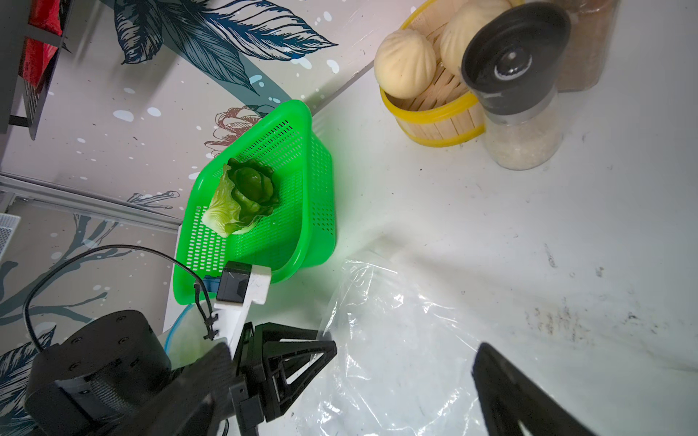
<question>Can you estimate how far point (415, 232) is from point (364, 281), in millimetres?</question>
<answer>Measured in 3D, the distance from point (364, 281) to point (415, 232) is 93 mm.</answer>
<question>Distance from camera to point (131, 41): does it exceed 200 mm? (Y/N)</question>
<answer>Y</answer>
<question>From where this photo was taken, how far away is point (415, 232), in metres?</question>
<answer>In this image, the depth of point (415, 232) is roughly 0.310 m.</answer>
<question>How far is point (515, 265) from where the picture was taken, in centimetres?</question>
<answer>Point (515, 265) lies at roughly 24.0 cm from the camera.</answer>
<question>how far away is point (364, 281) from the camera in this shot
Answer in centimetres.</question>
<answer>Point (364, 281) sits 33.5 cm from the camera.</answer>
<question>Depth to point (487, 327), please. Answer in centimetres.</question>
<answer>Point (487, 327) appears at a camera distance of 24.1 cm.</answer>
